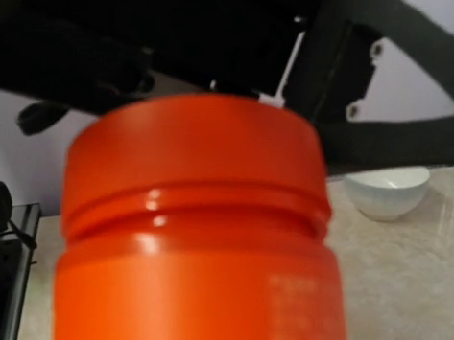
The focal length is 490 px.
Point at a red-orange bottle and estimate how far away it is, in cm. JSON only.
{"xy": [198, 295], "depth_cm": 6.6}
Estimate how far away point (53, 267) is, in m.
0.573
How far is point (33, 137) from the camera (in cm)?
69.4
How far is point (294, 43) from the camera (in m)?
0.152
